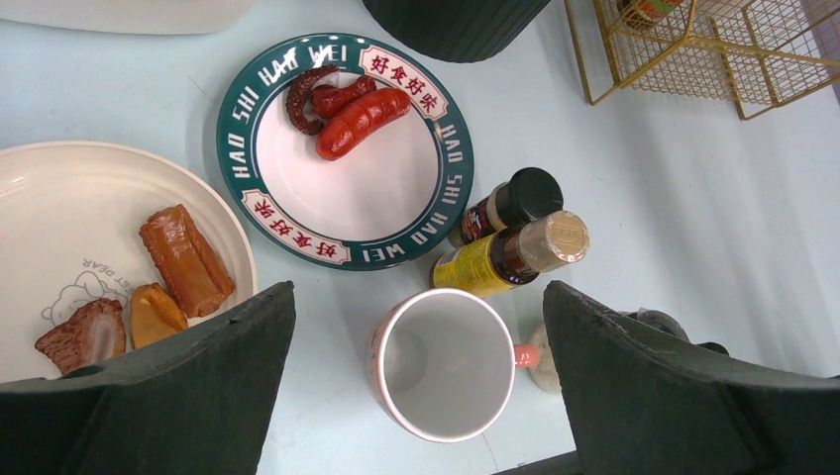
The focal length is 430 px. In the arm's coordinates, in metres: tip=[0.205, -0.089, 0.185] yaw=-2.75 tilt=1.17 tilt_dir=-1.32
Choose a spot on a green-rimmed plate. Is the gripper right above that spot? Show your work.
Green-rimmed plate: pixel (357, 212)
Where the gripper would land: (342, 326)
Error right in the image ≈ 0.006 m
Error up in the image ≈ 0.088 m
Image right, in the arm's axes = (cos(yaw), sin(yaw)) = (cos(-2.75), sin(-2.75)) = (-0.924, -0.382)
Image up, in the arm's axes = (-sin(yaw), cos(yaw)) = (0.382, -0.924)
Move = error right × image right + error up × image up = 0.006 × (-0.924, -0.382) + 0.088 × (0.382, -0.924) = (0.028, -0.084) m
Goal = tip + move = (0.205, -0.089) + (0.028, -0.084) = (0.233, -0.173) m
Length of the move = √(0.028² + (-0.084)²) = 0.089 m
Lined up (within 0.02 m)? 0.089 ≥ 0.02, so no
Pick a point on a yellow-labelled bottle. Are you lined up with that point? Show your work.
Yellow-labelled bottle: pixel (499, 262)
Where the gripper would land: (342, 326)
Error right in the image ≈ 0.076 m
Error up in the image ≈ 0.032 m
Image right, in the arm's axes = (cos(yaw), sin(yaw)) = (cos(-2.75), sin(-2.75)) = (-0.924, -0.382)
Image up, in the arm's axes = (-sin(yaw), cos(yaw)) = (0.382, -0.924)
Move = error right × image right + error up × image up = 0.076 × (-0.924, -0.382) + 0.032 × (0.382, -0.924) = (-0.058, -0.059) m
Goal = tip + move = (0.205, -0.089) + (-0.058, -0.059) = (0.147, -0.148) m
Length of the move = √((-0.058)² + (-0.059)²) = 0.083 m
Lined up (within 0.02 m)? 0.083 ≥ 0.02, so no
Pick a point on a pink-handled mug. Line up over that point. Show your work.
Pink-handled mug: pixel (447, 356)
Where the gripper would land: (342, 326)
Error right in the image ≈ 0.068 m
Error up in the image ≈ -0.022 m
Image right, in the arm's axes = (cos(yaw), sin(yaw)) = (cos(-2.75), sin(-2.75)) = (-0.924, -0.382)
Image up, in the arm's axes = (-sin(yaw), cos(yaw)) = (0.382, -0.924)
Move = error right × image right + error up × image up = 0.068 × (-0.924, -0.382) + (-0.022) × (0.382, -0.924) = (-0.071, -0.006) m
Goal = tip + move = (0.205, -0.089) + (-0.071, -0.006) = (0.134, -0.095) m
Length of the move = √((-0.071)² + (-0.006)²) = 0.071 m
Lined up before the move (within 0.02 m)? 0.071 ≥ 0.02, so no
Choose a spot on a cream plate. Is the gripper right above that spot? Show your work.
Cream plate: pixel (82, 188)
Where the gripper would land: (342, 326)
Error right in the image ≈ -0.174 m
Error up in the image ≈ 0.084 m
Image right, in the arm's axes = (cos(yaw), sin(yaw)) = (cos(-2.75), sin(-2.75)) = (-0.924, -0.382)
Image up, in the arm's axes = (-sin(yaw), cos(yaw)) = (0.382, -0.924)
Move = error right × image right + error up × image up = -0.174 × (-0.924, -0.382) + 0.084 × (0.382, -0.924) = (0.193, -0.011) m
Goal = tip + move = (0.205, -0.089) + (0.193, -0.011) = (0.398, -0.100) m
Length of the move = √(0.193² + (-0.011)²) = 0.193 m
Lined up (within 0.02 m)? 0.193 ≥ 0.02, so no
